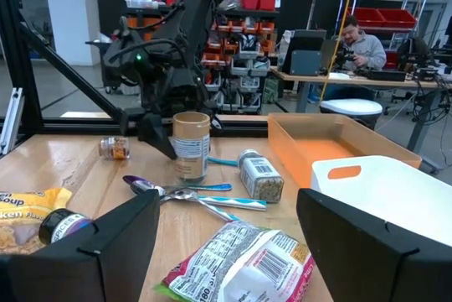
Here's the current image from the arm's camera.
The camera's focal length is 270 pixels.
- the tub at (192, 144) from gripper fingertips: 31 cm.
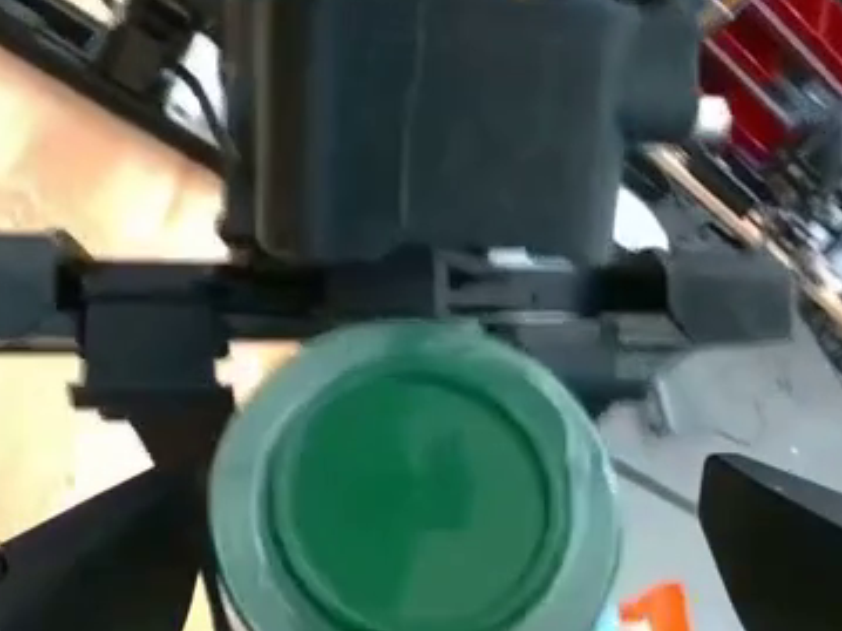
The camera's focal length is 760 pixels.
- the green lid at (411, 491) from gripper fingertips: 3 cm.
